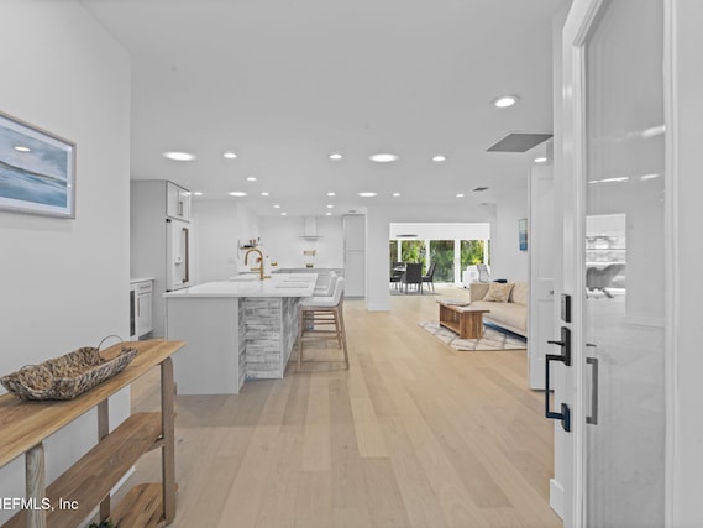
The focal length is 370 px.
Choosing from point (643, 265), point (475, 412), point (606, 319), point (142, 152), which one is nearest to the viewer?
point (643, 265)

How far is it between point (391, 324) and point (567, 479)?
569 cm

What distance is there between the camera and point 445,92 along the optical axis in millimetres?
2713

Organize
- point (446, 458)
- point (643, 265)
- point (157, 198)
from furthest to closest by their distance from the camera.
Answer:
point (157, 198) → point (446, 458) → point (643, 265)

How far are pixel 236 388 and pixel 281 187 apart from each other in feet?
12.3

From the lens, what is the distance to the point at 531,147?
4089mm

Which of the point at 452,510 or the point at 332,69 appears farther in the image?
the point at 332,69

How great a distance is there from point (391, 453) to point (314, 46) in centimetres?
247

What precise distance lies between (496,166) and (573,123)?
422cm

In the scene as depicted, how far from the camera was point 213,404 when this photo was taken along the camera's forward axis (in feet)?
10.1

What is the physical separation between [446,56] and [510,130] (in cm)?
160

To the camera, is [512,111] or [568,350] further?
[512,111]

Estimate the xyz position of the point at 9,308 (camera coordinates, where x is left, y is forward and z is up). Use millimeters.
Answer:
(1275, 1331, -166)

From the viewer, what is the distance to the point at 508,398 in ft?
10.8

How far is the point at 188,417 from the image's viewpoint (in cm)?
283

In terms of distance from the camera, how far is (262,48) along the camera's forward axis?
210cm

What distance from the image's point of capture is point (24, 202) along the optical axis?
137 cm

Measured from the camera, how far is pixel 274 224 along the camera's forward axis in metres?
11.2

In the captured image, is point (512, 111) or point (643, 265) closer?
point (643, 265)

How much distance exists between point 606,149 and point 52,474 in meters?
2.37

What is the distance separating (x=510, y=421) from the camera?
2840 mm

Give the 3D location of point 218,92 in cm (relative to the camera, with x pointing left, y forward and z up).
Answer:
(96, 261, 123)

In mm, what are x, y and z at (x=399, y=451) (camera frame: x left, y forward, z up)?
(-300, 2351, -1185)
